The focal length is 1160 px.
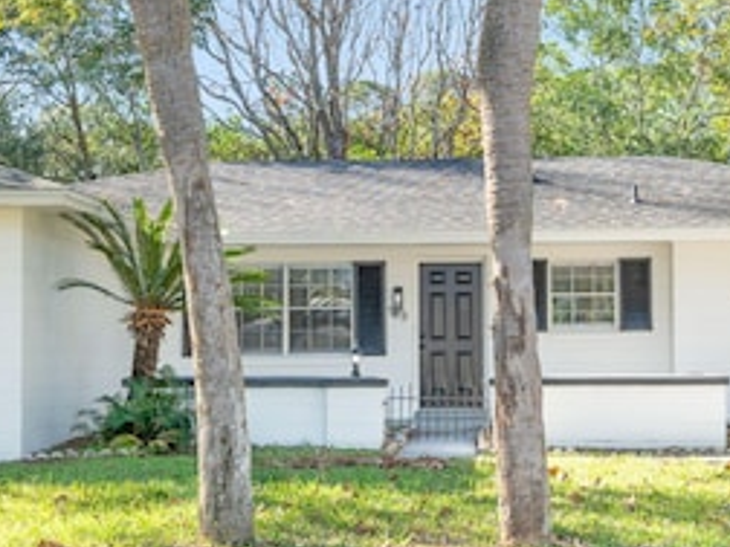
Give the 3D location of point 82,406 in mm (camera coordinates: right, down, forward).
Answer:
(-3632, 1708, 14687)

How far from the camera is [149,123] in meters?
27.5

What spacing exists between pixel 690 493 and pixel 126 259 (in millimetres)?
6518

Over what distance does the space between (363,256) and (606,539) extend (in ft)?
26.7

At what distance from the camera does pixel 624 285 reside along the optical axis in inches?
608

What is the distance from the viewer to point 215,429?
721 centimetres

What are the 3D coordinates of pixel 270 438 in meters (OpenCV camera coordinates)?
(-1.09, 1.89, 13.24)

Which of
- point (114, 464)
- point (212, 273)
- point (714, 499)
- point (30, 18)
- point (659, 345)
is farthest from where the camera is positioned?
point (30, 18)

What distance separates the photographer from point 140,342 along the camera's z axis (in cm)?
1291

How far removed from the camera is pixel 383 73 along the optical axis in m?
27.0

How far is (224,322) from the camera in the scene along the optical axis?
724 centimetres

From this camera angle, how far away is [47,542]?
7322 mm

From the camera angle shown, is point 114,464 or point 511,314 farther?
point 114,464

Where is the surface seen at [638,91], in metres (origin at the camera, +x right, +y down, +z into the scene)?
(7.19, -4.82, 30.79)

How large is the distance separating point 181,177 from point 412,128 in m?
20.6

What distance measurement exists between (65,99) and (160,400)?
1699cm

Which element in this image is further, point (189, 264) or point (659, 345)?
point (659, 345)

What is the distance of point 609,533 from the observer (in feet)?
25.6

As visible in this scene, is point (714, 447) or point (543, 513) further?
point (714, 447)

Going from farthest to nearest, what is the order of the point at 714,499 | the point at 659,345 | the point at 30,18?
the point at 30,18
the point at 659,345
the point at 714,499

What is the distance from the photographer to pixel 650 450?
1304cm

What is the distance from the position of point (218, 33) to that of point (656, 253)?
1425cm

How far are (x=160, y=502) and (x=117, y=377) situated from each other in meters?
6.59
